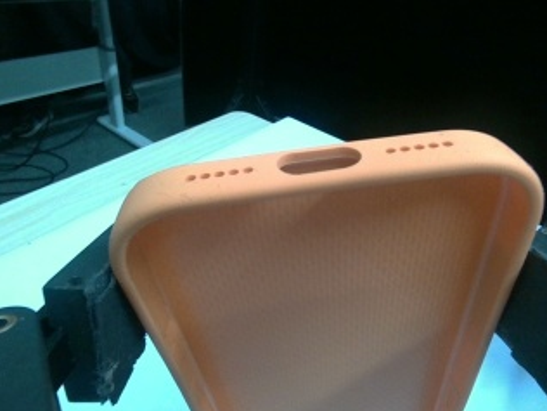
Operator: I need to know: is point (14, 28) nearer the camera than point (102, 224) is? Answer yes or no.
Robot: No
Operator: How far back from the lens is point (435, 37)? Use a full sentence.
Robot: In camera coordinates, point (435, 37) has a depth of 3 feet.
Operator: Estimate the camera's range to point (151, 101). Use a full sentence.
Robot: The z-distance from the camera to point (151, 101) is 7 feet.
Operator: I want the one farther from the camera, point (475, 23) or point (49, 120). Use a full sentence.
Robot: When point (475, 23) and point (49, 120) are compared by camera distance, the farther is point (49, 120).
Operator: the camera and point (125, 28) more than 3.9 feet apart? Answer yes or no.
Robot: Yes
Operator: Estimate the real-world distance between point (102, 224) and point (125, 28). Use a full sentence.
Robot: The estimated distance from point (125, 28) to point (102, 224) is 7 feet.
